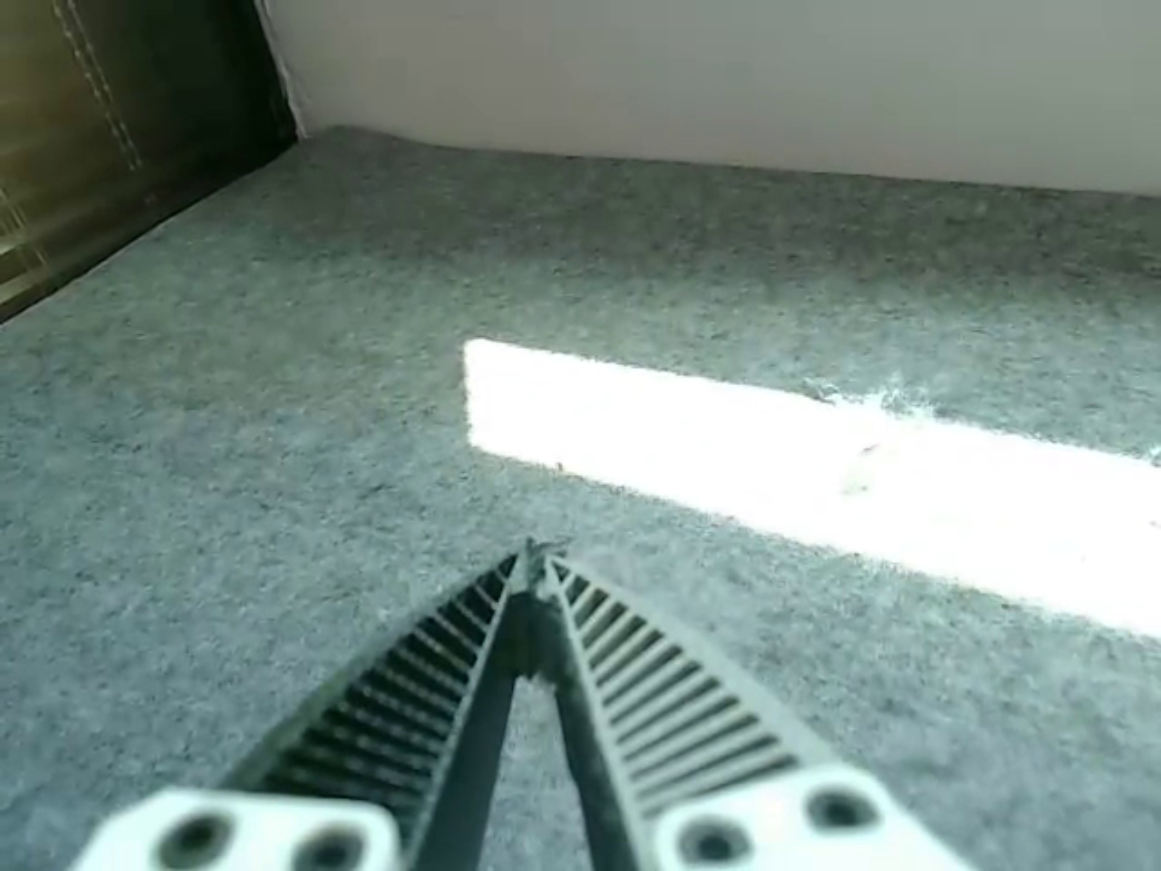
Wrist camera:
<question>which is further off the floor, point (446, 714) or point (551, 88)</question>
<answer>Point (446, 714)</answer>
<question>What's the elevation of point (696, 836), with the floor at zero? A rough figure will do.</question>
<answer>125 mm</answer>
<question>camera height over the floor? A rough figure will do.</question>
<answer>199 mm</answer>
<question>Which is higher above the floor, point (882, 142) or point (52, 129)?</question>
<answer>Point (52, 129)</answer>
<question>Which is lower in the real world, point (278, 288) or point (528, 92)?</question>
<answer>Point (278, 288)</answer>
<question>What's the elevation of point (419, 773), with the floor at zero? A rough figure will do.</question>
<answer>120 mm</answer>
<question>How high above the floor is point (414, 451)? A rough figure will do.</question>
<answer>0 mm</answer>
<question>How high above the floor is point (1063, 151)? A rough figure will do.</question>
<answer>16 mm</answer>
